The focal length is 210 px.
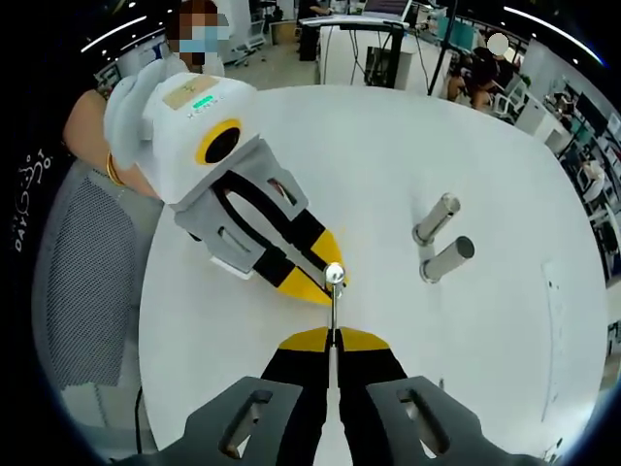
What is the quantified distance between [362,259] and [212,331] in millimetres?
161

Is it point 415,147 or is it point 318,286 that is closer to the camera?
point 318,286

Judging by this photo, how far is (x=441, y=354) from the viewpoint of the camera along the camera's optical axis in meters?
0.148

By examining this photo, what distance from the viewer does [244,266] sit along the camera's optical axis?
124 mm

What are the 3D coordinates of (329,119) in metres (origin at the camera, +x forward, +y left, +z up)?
(0.297, -0.010, 0.190)

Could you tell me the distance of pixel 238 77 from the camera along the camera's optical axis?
7.290 feet

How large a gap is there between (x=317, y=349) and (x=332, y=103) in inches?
15.18

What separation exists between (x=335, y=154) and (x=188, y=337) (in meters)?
0.276

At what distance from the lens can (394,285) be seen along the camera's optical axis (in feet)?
0.594

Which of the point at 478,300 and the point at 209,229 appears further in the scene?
the point at 478,300

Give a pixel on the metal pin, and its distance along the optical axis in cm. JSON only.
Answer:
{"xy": [335, 275], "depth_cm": 12.3}

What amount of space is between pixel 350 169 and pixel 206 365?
10.71 inches

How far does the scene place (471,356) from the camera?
5.63 inches

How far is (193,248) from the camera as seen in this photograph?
0.199 metres

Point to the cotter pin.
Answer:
[335,311]

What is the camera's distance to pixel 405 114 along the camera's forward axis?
316 mm

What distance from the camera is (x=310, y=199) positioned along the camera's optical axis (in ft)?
0.736

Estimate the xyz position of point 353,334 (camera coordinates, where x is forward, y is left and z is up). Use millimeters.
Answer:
(97, -16, -50)

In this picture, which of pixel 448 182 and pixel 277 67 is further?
pixel 277 67
